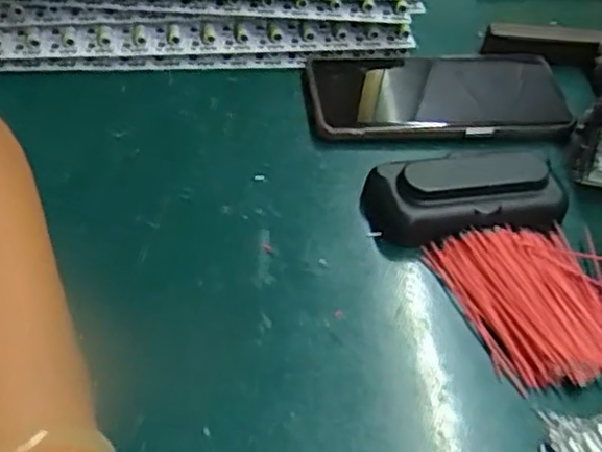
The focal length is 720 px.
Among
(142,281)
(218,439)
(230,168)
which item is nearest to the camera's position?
(218,439)

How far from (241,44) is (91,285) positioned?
0.21 metres

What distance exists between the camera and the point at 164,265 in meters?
0.37

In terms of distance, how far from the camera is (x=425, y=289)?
369mm

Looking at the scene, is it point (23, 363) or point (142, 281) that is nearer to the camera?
point (23, 363)

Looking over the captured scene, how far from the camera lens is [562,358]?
1.095 ft

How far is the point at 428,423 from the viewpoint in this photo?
31.7 cm

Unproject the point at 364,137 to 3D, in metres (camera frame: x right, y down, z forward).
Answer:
(0.039, -0.054, 0.441)

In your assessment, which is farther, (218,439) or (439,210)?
(439,210)

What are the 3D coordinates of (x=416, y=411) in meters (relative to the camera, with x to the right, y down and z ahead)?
(0.051, 0.082, 0.321)

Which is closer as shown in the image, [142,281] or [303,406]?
[303,406]

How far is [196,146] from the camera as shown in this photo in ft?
1.40

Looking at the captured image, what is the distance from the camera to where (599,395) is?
1.101ft

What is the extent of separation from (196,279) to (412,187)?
0.405ft

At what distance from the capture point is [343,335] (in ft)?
1.14

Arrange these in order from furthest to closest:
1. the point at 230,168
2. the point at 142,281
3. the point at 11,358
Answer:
1. the point at 230,168
2. the point at 142,281
3. the point at 11,358

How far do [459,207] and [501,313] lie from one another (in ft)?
0.20

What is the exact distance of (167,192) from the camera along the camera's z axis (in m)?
0.40

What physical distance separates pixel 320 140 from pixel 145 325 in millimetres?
165

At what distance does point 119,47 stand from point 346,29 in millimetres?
149

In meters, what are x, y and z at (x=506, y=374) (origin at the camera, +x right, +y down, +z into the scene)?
(0.097, 0.070, 0.343)

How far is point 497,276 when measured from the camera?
368 millimetres

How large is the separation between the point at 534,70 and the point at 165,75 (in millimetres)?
249
